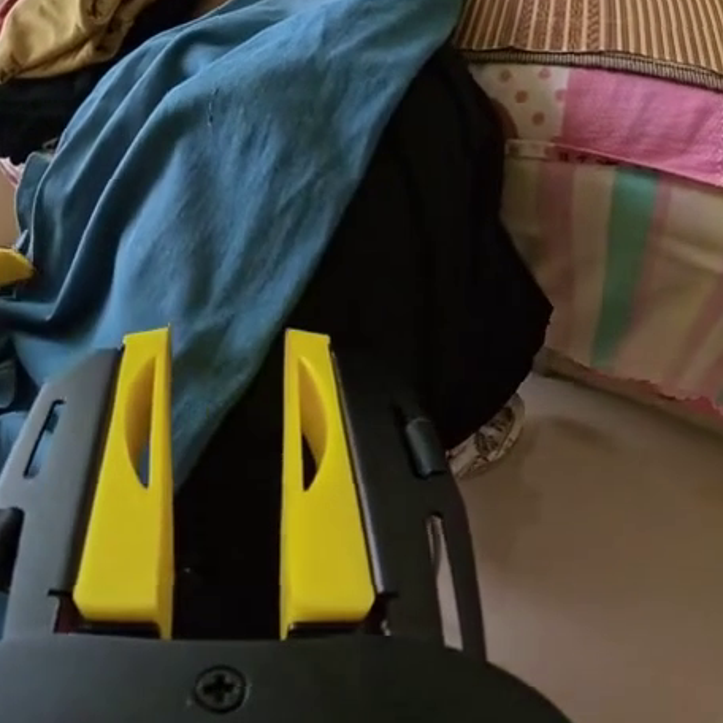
(1) Distance from point <108, 495> to point <595, 528>?
(A) 788 mm
(B) 1362 mm
(C) 4069 mm
(D) 2354 mm
Solution: A
(2) Between point <444, 221> and point <522, 351>, what's the distance?
(A) 110 mm
(B) 219 mm
(C) 436 mm
(D) 56 mm
Solution: B
(3) Please verify whether the lens is less than 160 mm from point <408, 127>.
(A) No
(B) Yes
Solution: A
(4) Find the real distance, not the image one, between point <489, 219> and point <408, 127>.
(A) 43 mm
(B) 91 mm
Solution: B
(5) Need depth of point <489, 219> from the camera.
(A) 269 mm
(B) 147 mm
Solution: A
(6) in the picture how much farther away point <522, 351> is than point <368, 406>
(A) 510 mm
(B) 187 mm
(C) 309 mm
(D) 113 mm
Solution: C
